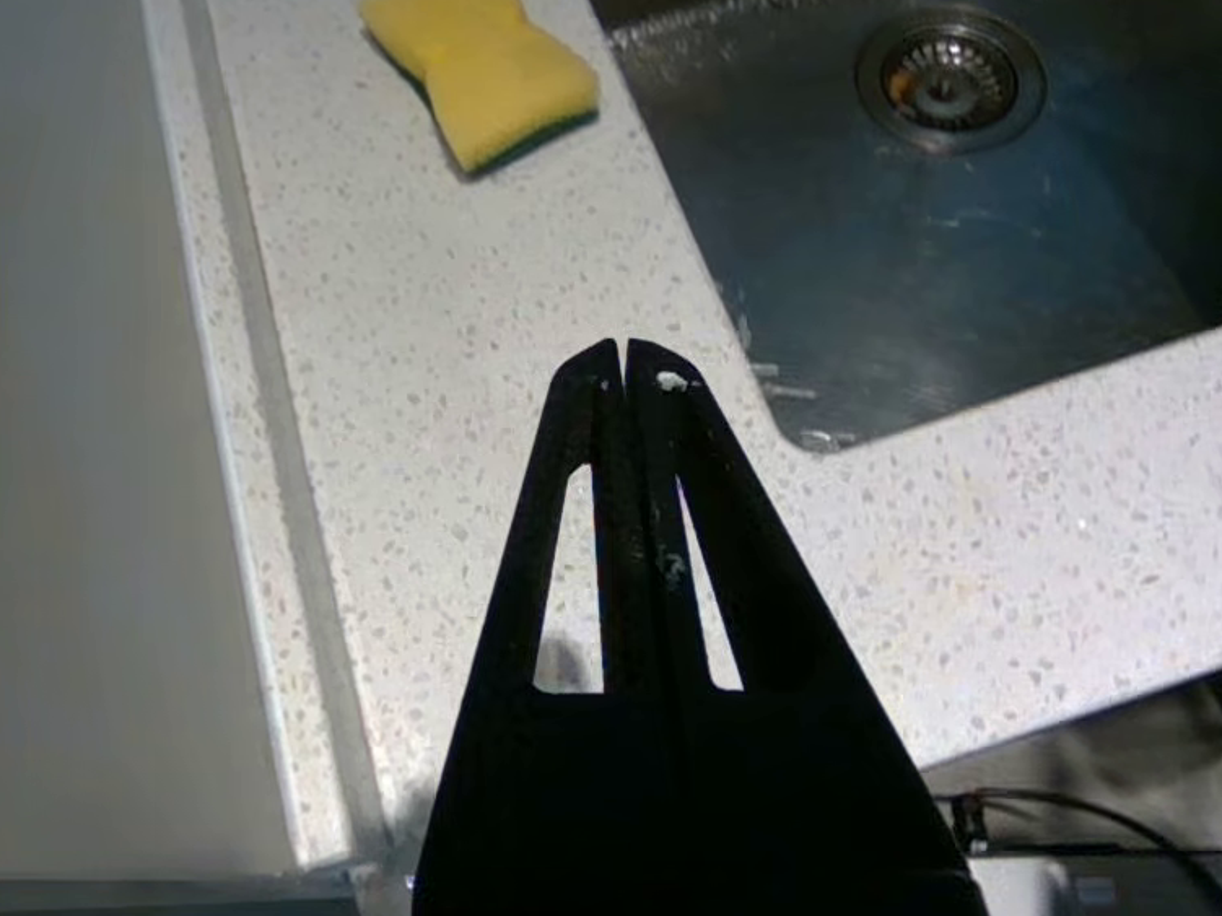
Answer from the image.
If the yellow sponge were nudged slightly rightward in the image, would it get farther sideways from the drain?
no
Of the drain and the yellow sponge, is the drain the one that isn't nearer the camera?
yes
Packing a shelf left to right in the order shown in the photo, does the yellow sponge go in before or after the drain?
before
